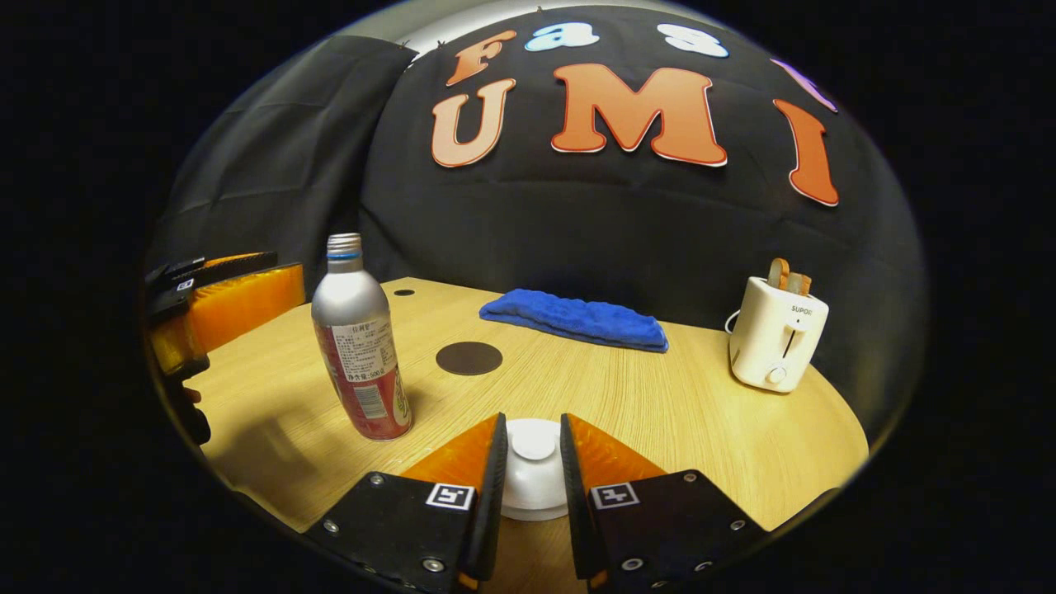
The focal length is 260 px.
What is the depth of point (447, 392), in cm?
28.3
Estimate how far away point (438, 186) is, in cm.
62.3
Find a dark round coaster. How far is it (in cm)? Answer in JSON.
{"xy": [464, 357], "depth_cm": 36.7}
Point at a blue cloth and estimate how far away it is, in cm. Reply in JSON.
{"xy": [596, 322], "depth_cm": 46.5}
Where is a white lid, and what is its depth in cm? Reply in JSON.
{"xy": [533, 493], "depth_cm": 9.5}
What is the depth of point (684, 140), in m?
0.331
